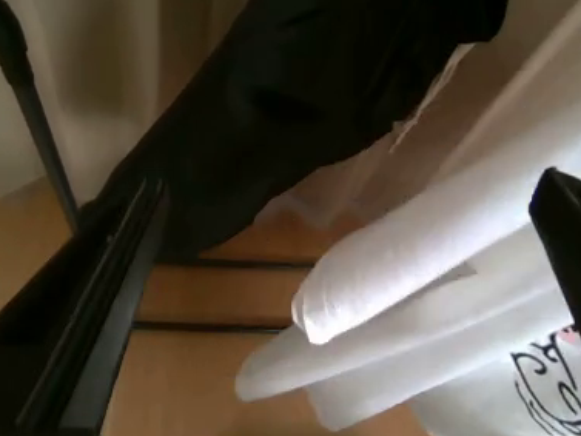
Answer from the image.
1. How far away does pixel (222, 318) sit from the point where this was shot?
Around 123.0 cm.
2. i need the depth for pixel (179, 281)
Around 125.8 cm.
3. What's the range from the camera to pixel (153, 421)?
Around 108.4 cm.
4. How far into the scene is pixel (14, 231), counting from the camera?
Around 118.6 cm.
